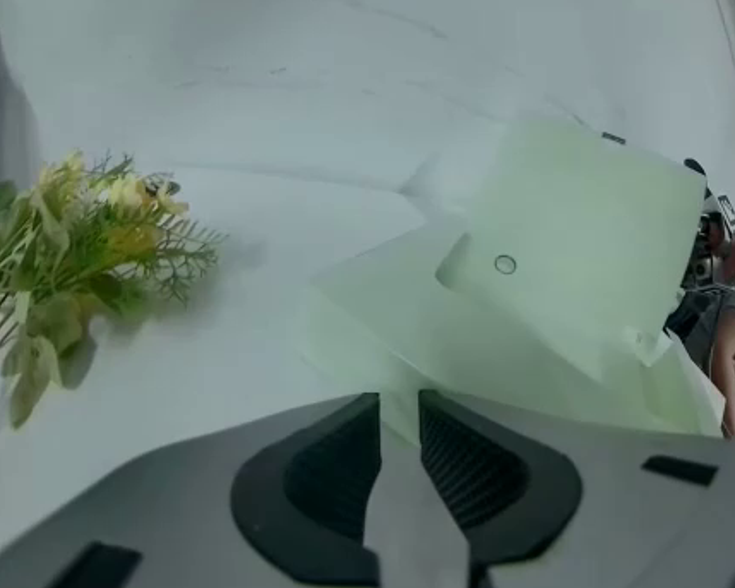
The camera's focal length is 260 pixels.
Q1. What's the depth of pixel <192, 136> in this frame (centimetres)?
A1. 35.5 cm from the camera.

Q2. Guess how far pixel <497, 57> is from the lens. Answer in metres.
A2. The camera is 0.340 m from pixel <497, 57>.

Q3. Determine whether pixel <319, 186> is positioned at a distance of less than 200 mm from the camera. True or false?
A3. false

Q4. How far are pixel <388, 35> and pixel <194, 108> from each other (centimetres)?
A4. It comes to 34.9 cm.

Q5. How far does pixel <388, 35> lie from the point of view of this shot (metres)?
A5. Looks like 0.301 m.

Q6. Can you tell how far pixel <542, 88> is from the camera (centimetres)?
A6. Approximately 38.6 cm.

